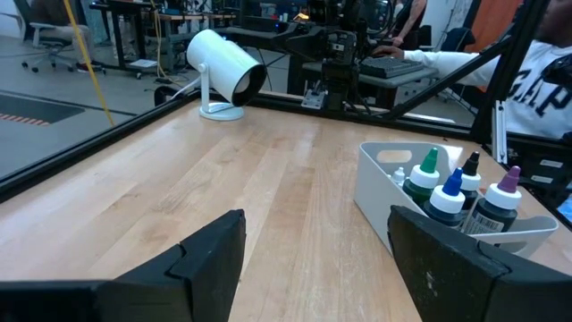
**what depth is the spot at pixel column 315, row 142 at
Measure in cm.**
60 cm

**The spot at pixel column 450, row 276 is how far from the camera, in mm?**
72 mm

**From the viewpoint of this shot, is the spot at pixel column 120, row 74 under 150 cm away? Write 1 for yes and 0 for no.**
0

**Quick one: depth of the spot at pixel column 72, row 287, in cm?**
4 cm

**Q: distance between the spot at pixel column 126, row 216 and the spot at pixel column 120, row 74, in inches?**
147 in

